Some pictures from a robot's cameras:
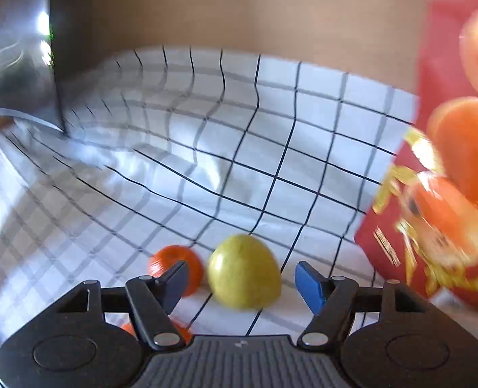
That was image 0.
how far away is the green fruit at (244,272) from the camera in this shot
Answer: 7 in
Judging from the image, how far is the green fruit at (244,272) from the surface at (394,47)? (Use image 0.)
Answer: 9 in
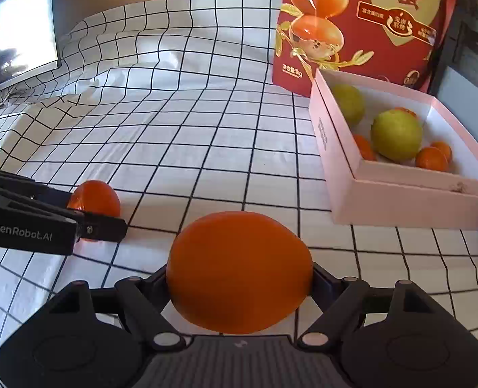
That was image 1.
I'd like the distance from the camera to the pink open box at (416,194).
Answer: 6 in
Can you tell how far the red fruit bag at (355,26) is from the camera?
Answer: 10 in
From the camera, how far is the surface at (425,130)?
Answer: 12 in
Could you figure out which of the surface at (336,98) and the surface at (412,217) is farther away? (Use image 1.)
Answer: the surface at (336,98)
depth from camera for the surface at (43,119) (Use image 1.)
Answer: 13 in
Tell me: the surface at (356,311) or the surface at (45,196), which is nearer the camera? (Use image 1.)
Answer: the surface at (356,311)
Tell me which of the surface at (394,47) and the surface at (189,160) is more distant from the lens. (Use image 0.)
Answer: the surface at (189,160)
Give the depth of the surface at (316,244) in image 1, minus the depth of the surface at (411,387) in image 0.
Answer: 6 in
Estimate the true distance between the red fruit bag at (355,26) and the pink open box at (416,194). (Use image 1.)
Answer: 9 in
